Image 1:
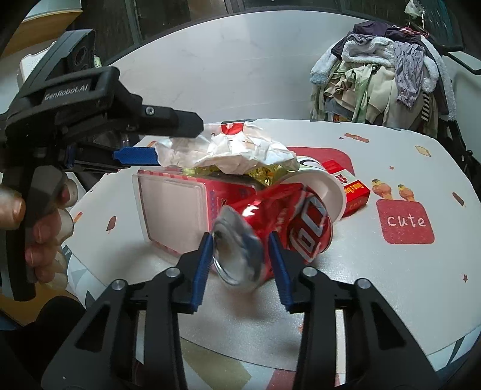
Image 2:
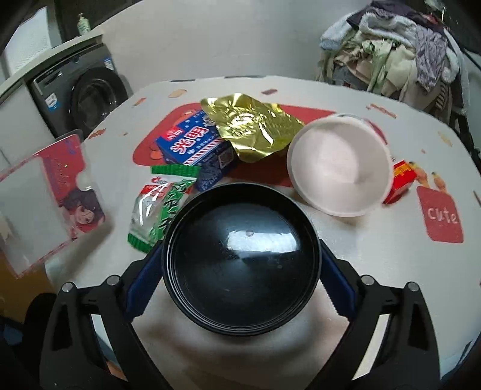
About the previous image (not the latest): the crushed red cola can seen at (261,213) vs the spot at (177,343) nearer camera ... The spot at (177,343).
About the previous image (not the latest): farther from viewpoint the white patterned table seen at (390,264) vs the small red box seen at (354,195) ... The small red box.
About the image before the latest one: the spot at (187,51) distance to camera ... 84.7 centimeters.
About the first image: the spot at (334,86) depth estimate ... 70.1 centimeters.
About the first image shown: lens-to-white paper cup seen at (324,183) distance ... 16.2 centimeters.
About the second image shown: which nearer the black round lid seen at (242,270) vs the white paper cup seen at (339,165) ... The black round lid.
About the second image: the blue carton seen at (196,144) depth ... 17.5 centimeters.
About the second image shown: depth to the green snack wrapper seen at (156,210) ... 14.3 centimeters.
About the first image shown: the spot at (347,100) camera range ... 60.2 centimeters.
